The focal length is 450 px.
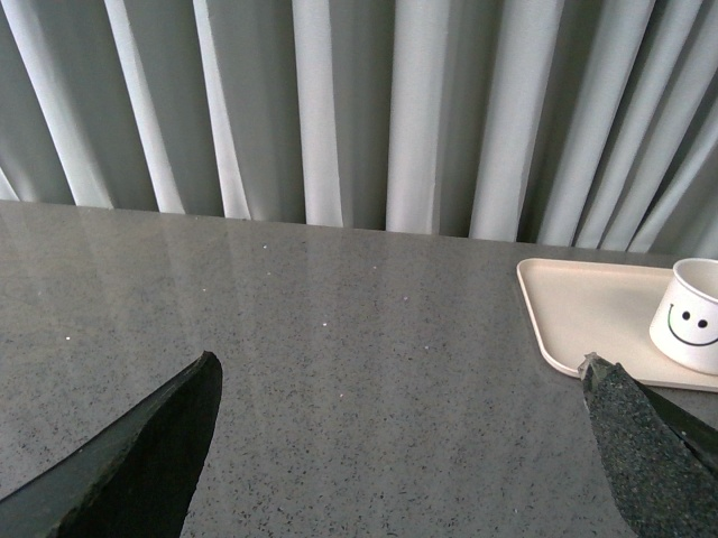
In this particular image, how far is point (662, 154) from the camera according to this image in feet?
1.846

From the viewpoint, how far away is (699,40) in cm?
48.7

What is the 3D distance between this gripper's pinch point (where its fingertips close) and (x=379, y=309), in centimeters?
42.1

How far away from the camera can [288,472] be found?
1.117ft

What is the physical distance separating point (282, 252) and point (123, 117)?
344mm

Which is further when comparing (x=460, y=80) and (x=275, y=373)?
(x=460, y=80)

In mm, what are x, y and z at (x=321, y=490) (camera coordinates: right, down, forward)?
(-27, 159, 329)

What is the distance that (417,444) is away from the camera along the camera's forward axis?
1.196ft

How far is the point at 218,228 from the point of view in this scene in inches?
27.69

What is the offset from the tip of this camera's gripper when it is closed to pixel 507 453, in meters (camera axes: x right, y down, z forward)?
(0.112, 0.122, 0.256)

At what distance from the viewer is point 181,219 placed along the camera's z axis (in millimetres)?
730

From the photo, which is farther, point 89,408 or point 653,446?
point 89,408

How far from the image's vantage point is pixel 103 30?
0.621 metres

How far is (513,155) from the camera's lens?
0.599m

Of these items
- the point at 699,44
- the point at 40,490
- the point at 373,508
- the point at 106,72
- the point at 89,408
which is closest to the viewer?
the point at 40,490

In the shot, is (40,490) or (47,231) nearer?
(40,490)

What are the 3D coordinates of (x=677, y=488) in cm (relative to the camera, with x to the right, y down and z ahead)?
(5.2, 3.5, 7.2)

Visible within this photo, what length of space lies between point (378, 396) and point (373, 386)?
0.013 metres

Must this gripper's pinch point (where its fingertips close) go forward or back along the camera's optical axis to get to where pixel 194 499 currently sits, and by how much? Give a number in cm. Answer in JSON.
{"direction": "forward", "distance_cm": 21.9}

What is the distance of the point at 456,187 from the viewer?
2.197 ft

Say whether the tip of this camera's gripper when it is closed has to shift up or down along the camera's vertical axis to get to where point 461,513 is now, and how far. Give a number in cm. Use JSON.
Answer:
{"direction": "down", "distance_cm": 14.8}

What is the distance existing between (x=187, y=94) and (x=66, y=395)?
44.7cm

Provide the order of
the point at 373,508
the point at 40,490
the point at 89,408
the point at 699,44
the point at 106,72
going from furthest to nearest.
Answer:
1. the point at 106,72
2. the point at 699,44
3. the point at 89,408
4. the point at 373,508
5. the point at 40,490

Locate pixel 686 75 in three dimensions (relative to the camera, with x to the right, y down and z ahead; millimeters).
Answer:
(377, -230, 510)

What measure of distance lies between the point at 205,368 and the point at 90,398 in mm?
386

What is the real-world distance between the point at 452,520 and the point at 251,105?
0.553 m

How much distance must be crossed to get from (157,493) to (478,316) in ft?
1.549
